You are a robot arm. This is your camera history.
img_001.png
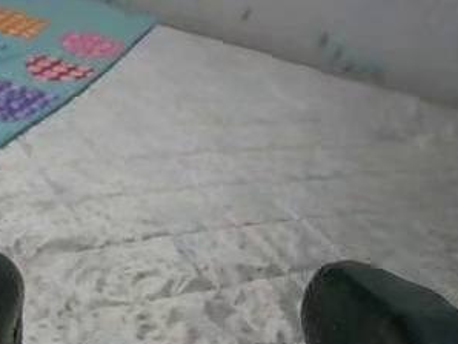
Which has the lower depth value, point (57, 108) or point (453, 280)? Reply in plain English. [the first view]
Comparing how far point (57, 108) and point (453, 280) are from the camera, the nearer is point (453, 280).
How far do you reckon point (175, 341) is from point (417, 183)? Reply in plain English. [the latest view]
The Euclidean distance from point (175, 341) to point (417, 183) measures 61.8 cm.
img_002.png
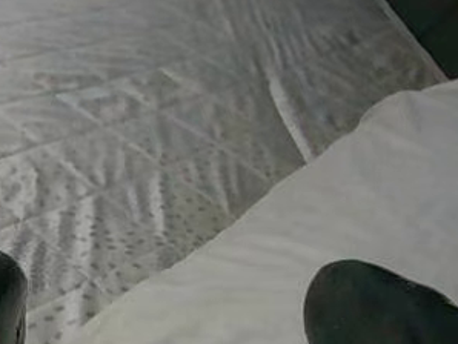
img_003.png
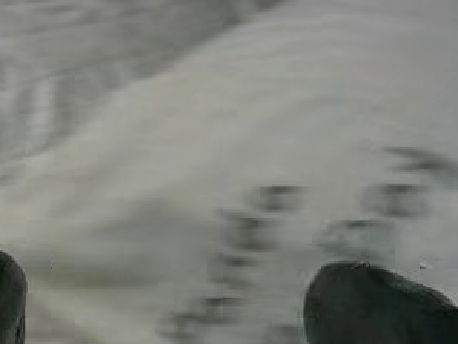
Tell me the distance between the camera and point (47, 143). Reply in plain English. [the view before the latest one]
The camera is separated from point (47, 143) by 71.1 cm.
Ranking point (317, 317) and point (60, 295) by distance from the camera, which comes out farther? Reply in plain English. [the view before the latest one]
When point (317, 317) and point (60, 295) are compared by camera distance, the farther is point (60, 295).
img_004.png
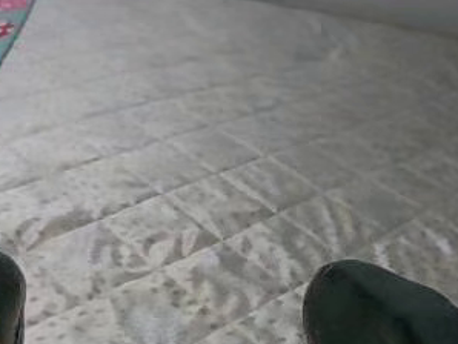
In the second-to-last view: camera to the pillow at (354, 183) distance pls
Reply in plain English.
The z-distance from the camera to the pillow at (354, 183) is 28.1 cm.
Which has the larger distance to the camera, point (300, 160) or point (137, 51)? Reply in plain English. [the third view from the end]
From the camera's viewpoint, the farther of point (300, 160) and point (137, 51) is point (137, 51).
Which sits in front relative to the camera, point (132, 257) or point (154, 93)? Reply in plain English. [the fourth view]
In the depth comparison of point (132, 257) and point (154, 93), the closer one is point (132, 257).
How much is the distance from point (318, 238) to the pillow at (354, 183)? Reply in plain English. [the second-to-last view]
Measured point to point, point (318, 238) and the pillow at (354, 183) are 2.9 cm apart.
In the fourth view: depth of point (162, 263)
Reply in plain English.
Along the camera's viewing axis, point (162, 263) is 64.0 cm out.
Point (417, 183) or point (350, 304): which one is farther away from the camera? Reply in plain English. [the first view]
Measured from the camera, the farther of point (417, 183) and point (350, 304) is point (417, 183).
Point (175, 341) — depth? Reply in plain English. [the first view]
Seen from the camera, point (175, 341) lies at a depth of 58.5 cm.
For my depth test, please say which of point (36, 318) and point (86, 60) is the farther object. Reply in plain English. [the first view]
Depth comparison of point (36, 318) and point (86, 60): the farther is point (86, 60).
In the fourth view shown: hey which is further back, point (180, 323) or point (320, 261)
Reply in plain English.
Of point (180, 323) and point (320, 261), the one with the larger depth is point (320, 261).
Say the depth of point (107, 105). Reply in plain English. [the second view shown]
Relative to the camera, point (107, 105) sits at a depth of 81.8 cm.
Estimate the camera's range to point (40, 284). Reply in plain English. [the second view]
Measured from the camera, point (40, 284) is 53.3 cm away.
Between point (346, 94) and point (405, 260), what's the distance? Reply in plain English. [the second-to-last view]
The vector from point (346, 94) to point (405, 260) has a length of 9.0 cm.
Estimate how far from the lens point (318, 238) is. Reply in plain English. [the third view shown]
The distance between the lens and point (318, 238) is 27.4 cm.
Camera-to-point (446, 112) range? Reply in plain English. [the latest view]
The picture puts point (446, 112) at a depth of 118.8 cm.
